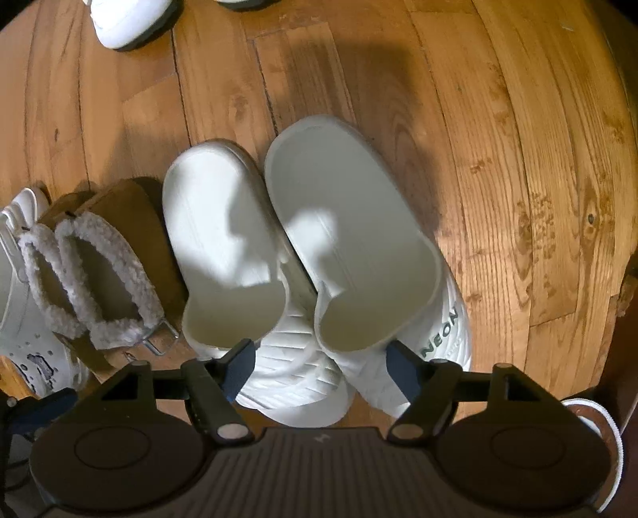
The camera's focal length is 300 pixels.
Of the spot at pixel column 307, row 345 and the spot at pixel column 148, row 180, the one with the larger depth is the spot at pixel column 148, row 180.
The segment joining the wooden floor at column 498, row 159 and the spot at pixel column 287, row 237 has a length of 185 millimetres.
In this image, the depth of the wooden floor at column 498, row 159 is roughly 200 millimetres.
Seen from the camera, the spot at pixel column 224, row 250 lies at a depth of 216 millimetres.
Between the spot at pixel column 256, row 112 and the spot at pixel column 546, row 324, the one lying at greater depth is the spot at pixel column 546, row 324.
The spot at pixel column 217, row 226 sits 211 millimetres from the camera.
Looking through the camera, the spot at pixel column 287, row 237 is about 216 millimetres away.
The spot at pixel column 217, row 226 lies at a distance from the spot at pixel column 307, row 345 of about 109 millimetres.
